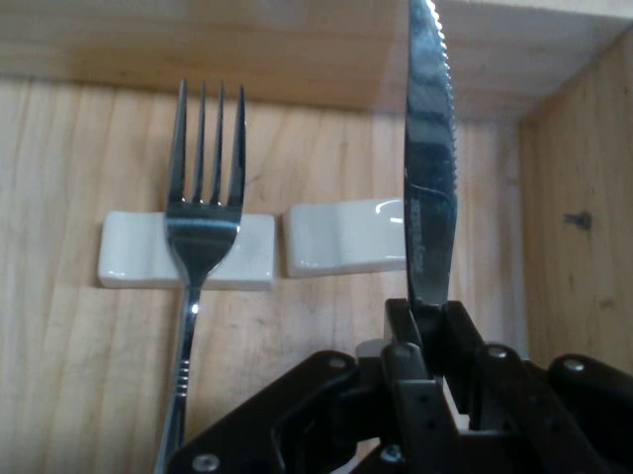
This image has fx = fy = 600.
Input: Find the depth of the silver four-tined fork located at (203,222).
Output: 262 millimeters
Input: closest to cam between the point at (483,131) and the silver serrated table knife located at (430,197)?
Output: The silver serrated table knife located at (430,197)
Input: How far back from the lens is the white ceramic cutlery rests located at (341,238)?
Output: 272 millimeters
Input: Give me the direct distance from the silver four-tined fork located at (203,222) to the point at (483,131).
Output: 154 millimeters
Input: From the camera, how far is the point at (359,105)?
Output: 303 millimeters
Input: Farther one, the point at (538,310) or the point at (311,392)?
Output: The point at (538,310)
